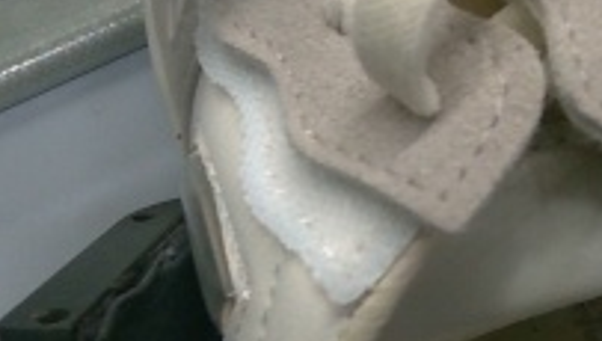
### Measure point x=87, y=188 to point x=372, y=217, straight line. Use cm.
Around 9.2 cm, point to point.

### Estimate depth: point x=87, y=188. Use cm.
The depth is 13.9 cm.

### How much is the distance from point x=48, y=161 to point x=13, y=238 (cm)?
1.7 cm or so.

